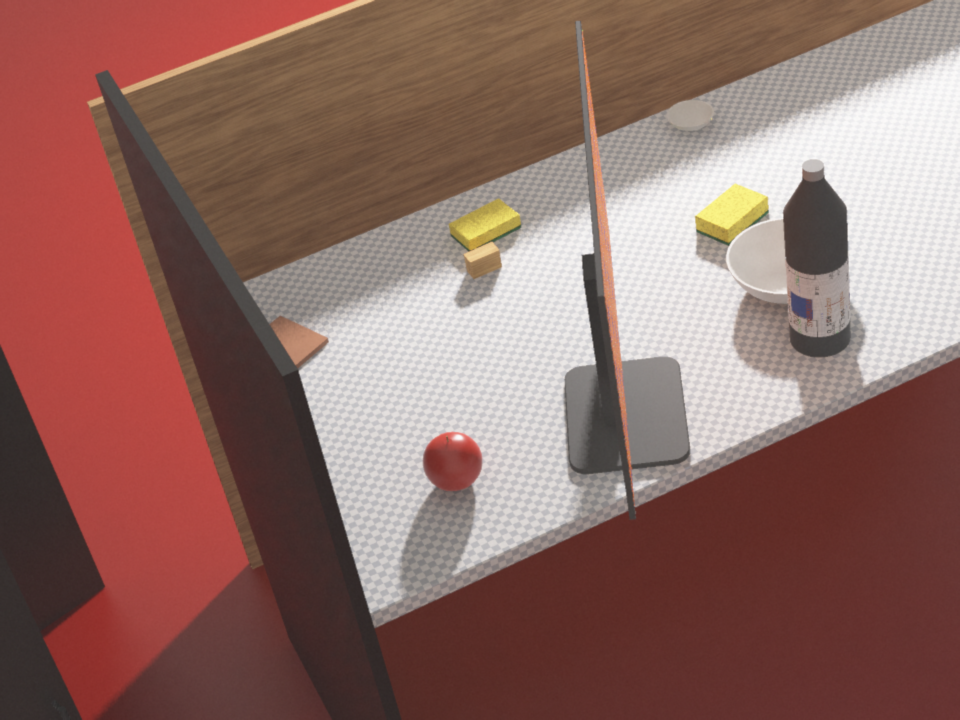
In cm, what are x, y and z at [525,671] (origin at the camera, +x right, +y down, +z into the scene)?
(8.4, 57.4, 338.5)

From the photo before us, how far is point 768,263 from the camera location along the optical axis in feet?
9.257

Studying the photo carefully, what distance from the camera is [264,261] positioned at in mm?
3275

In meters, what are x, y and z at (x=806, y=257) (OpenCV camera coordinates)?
(0.452, -0.142, 2.539)

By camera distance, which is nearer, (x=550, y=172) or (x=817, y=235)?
(x=817, y=235)

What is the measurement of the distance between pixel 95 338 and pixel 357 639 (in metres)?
2.034

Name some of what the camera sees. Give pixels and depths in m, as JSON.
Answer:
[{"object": "block", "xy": [483, 260], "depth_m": 2.902}, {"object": "monitor", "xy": [642, 377], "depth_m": 2.668}]

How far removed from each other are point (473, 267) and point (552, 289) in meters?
0.133

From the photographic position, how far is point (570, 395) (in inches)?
104.85

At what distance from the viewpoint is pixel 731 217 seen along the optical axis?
287.8 centimetres

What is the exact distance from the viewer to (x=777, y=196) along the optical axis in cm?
295.4

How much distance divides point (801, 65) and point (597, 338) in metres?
0.965

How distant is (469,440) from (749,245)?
0.586 meters

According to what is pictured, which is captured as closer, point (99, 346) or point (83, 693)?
point (83, 693)

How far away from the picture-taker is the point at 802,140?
3.056 metres

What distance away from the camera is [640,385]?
265.6 cm

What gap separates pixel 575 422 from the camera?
261.9 centimetres

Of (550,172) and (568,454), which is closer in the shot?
(568,454)
